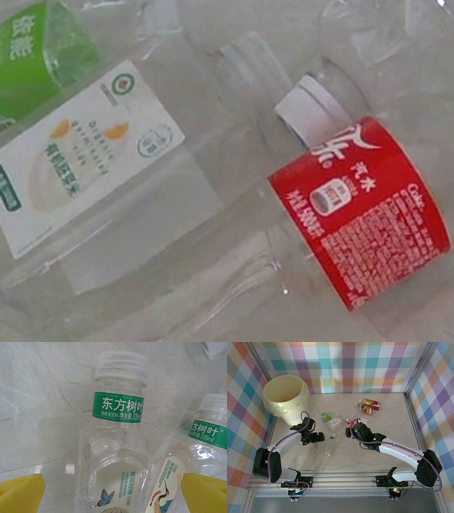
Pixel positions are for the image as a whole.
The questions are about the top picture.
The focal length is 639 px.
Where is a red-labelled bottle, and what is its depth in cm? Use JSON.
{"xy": [360, 209], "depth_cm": 22.1}
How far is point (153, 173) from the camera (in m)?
0.259
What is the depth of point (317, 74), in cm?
27.8
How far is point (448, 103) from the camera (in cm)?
24.4
